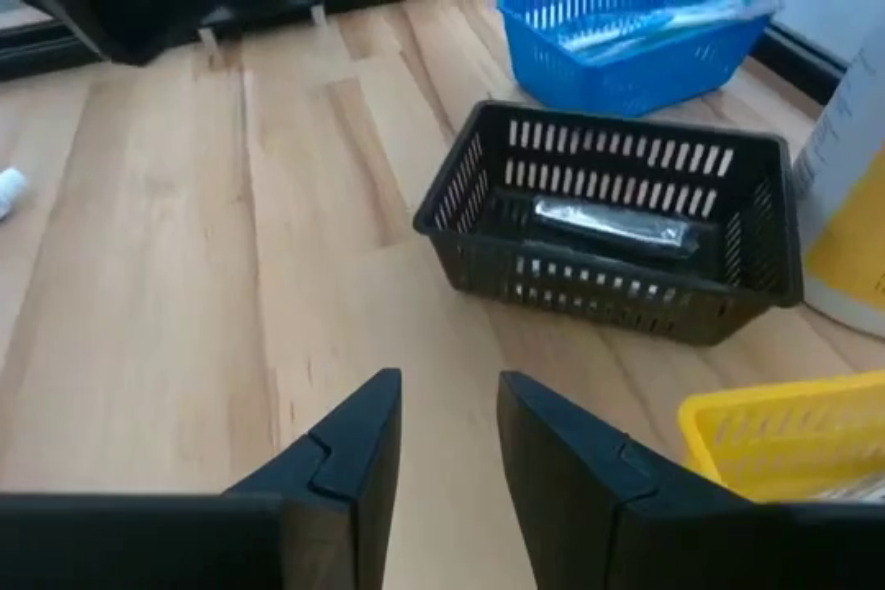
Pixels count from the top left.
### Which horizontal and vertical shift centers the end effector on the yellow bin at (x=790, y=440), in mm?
right: 122 mm; down: 55 mm

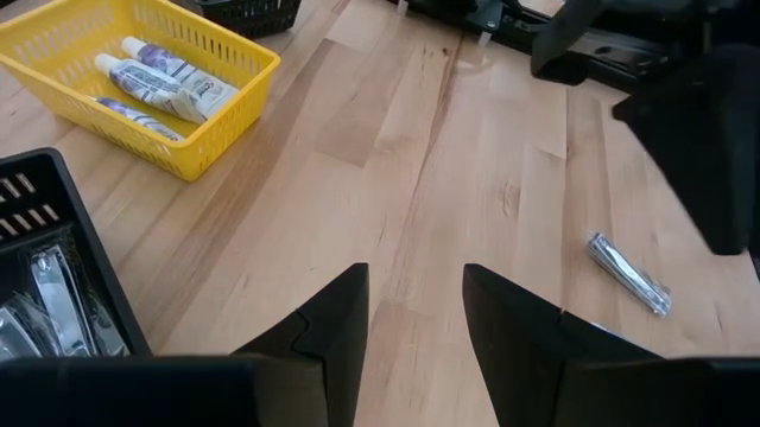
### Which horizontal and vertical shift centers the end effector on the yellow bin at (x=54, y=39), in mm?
left: 243 mm; up: 81 mm

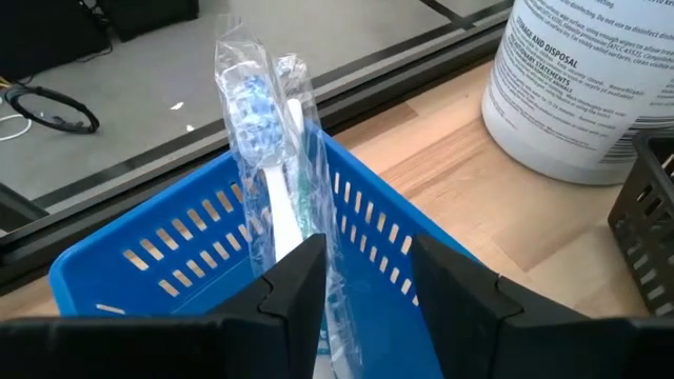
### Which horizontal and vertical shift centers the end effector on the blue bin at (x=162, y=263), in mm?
left: 86 mm; down: 23 mm

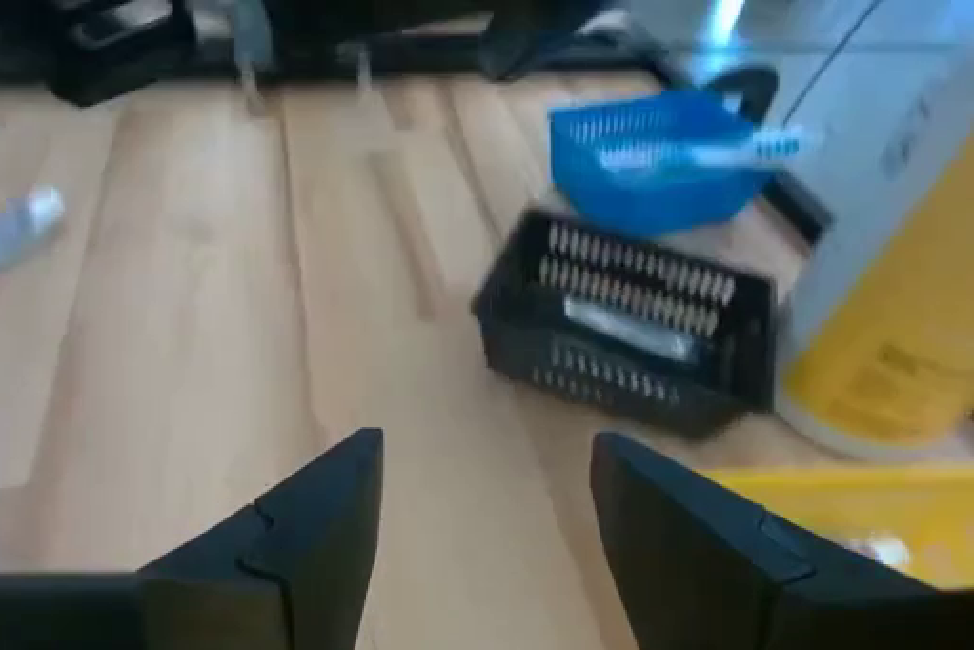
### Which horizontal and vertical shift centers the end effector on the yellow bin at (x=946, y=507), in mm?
right: 223 mm; down: 114 mm

